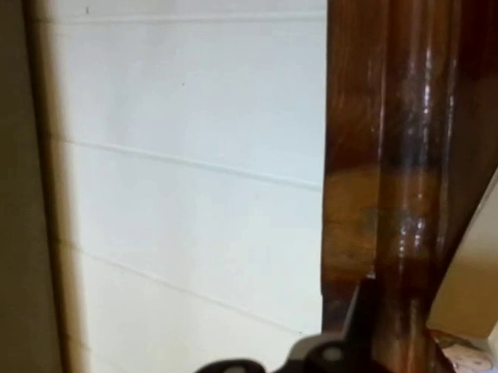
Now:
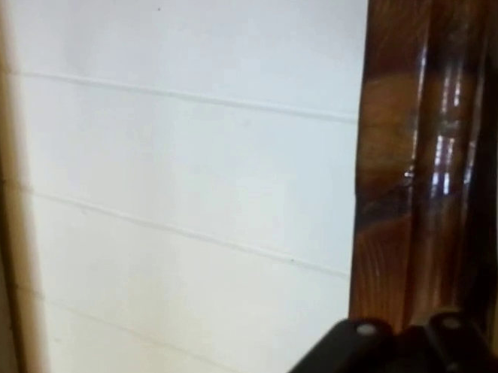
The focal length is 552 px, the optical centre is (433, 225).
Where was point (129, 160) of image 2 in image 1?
[159, 225]
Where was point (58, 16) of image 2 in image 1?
[102, 91]
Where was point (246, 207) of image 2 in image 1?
[259, 276]
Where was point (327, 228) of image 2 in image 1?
hidden
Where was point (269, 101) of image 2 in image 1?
[278, 173]
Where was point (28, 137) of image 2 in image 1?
[78, 200]
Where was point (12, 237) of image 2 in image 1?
[64, 292]
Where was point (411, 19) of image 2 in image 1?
[367, 116]
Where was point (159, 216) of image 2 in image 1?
[185, 280]
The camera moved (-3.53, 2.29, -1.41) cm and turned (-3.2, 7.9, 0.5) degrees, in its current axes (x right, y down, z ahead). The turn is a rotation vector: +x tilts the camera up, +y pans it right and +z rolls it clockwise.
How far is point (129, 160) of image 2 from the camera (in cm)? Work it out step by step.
Match in image 1: (159, 225)
Lens distortion: small
Without the rotation = (159, 225) rotated by (3.2, -7.9, -0.5) degrees = (56, 196)
Disparity in x = 56 − 129 = -73 px
Pixels from centre = 56 − 433 = -377 px
Depth = (focal length × move right − pixels from centre × move ahead) ÷ disparity = (552 × (-3.53) − (-377) × (-1.41)) ÷ (-73) = (-1948.56 − 531.57) ÷ (-73) = -2480.13 ÷ (-73) = 34.0 cm
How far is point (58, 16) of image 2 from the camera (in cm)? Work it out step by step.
Match in image 1: (102, 91)
Lens distortion: small
Without the rotation = (102, 91) rotated by (3.2, -7.9, -0.5) degrees = (-20, 46)
Disparity in x = -20 − 58 = -78 px
Pixels from centre = -20 − 433 = -453 px
Depth = (focal length × move right − pixels from centre × move ahead) ÷ disparity = (552 × (-3.53) − (-453) × (-1.41)) ÷ (-78) = (-1948.56 − 638.73) ÷ (-78) = -2587.29 ÷ (-78) = 33.2 cm
